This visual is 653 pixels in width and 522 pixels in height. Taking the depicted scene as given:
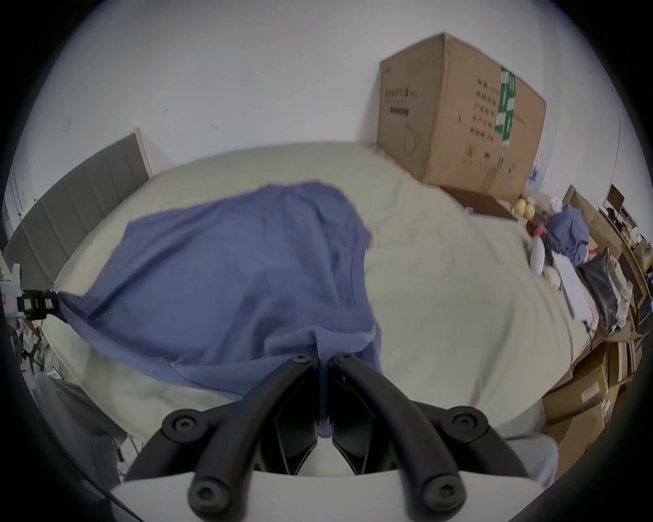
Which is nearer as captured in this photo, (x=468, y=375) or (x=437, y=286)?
(x=468, y=375)

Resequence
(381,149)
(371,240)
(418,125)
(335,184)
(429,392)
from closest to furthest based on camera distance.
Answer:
(429,392) → (371,240) → (335,184) → (418,125) → (381,149)

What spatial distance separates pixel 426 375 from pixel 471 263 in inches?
9.30

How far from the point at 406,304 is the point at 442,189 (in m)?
0.47

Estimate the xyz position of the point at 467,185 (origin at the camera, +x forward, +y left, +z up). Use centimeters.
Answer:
(53.0, -49.9, 26.8)

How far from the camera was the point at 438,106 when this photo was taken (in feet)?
1.28

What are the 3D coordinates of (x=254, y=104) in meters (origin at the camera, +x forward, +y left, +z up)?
(0.773, 0.387, 0.848)

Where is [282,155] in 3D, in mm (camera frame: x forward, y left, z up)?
(692, 176, 429)

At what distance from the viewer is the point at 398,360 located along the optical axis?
0.20 m

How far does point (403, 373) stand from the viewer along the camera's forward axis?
19.0 centimetres

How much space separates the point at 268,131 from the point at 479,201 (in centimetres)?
107.2

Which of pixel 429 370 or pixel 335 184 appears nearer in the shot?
pixel 429 370

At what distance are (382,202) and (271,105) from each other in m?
0.89

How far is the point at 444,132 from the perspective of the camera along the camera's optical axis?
0.42m

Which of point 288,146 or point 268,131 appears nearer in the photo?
point 288,146

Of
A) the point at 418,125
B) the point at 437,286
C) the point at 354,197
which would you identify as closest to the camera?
the point at 437,286

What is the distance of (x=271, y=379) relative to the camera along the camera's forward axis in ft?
0.22

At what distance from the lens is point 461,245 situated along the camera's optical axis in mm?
337

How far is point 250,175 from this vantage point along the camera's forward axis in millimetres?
548

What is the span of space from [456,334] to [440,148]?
53.3 centimetres

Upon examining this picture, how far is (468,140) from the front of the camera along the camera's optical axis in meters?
0.41

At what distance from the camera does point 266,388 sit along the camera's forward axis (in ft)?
0.20

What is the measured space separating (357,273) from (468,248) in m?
0.26
